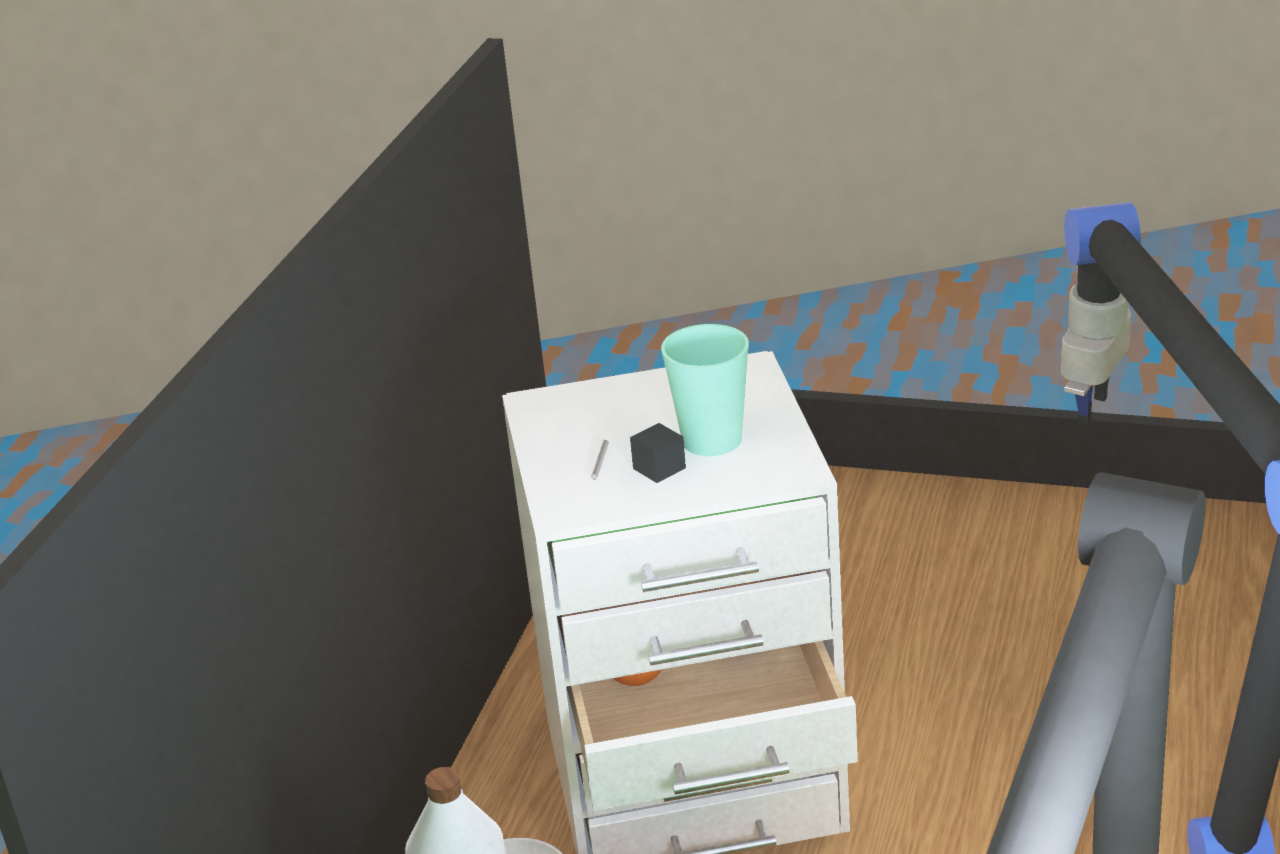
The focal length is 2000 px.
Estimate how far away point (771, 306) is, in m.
4.967
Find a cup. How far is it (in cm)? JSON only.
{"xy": [708, 385], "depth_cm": 186.8}
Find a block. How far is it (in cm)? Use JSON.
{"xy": [658, 452], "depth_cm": 187.5}
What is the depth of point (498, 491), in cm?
262.4
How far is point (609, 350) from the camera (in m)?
4.847
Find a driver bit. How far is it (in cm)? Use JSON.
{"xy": [600, 459], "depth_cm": 192.2}
